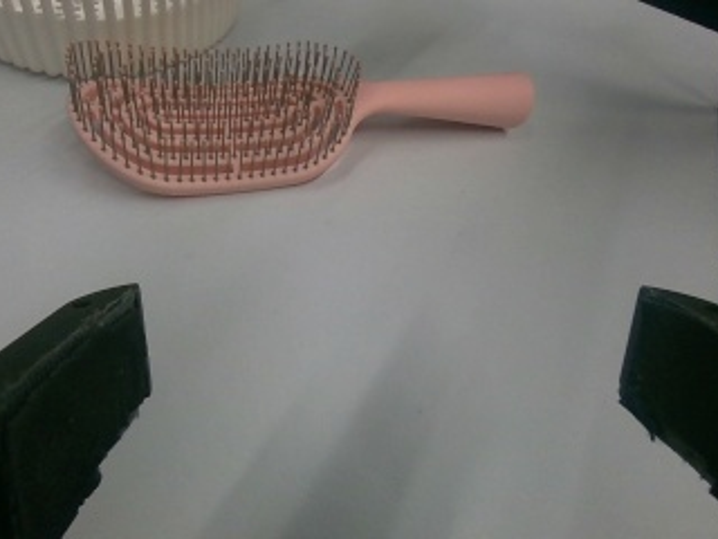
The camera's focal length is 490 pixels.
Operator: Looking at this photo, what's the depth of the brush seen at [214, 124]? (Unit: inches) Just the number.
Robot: 8.4
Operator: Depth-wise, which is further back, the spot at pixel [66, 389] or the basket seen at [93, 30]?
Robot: basket seen at [93, 30]
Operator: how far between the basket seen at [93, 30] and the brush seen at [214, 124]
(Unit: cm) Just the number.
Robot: 6.6
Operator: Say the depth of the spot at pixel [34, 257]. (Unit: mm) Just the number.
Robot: 166
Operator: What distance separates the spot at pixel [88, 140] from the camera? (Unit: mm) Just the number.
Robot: 185
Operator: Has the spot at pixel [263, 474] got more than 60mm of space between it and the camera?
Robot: yes
